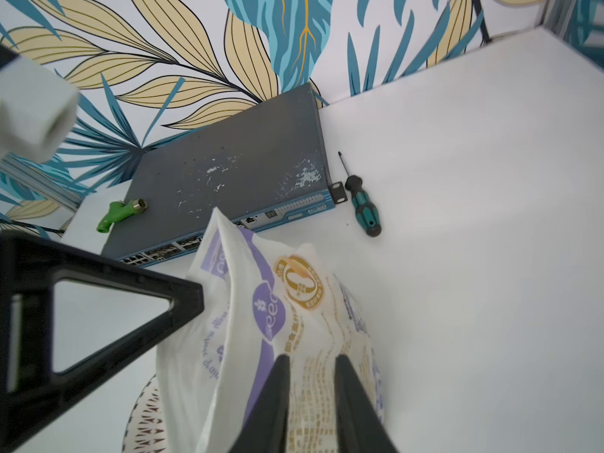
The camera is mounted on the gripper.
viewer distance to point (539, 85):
36.7cm
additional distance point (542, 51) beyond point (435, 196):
5.9cm
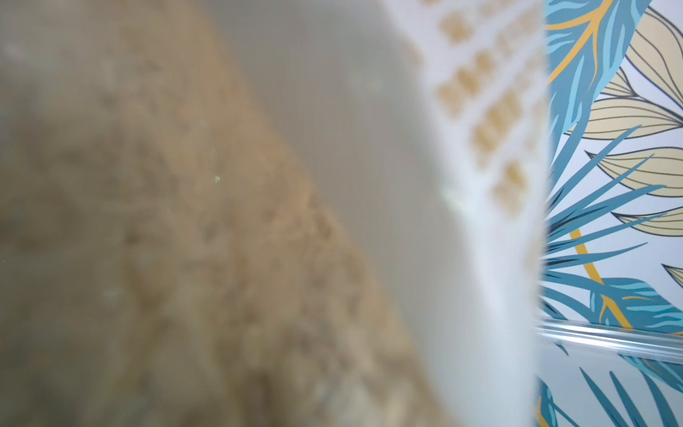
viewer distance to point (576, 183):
50.9cm
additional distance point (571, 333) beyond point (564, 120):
14.9cm
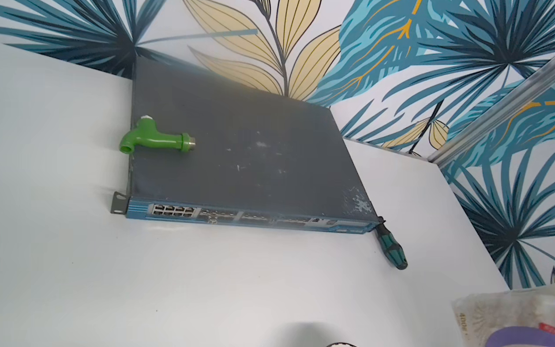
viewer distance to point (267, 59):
60.9cm
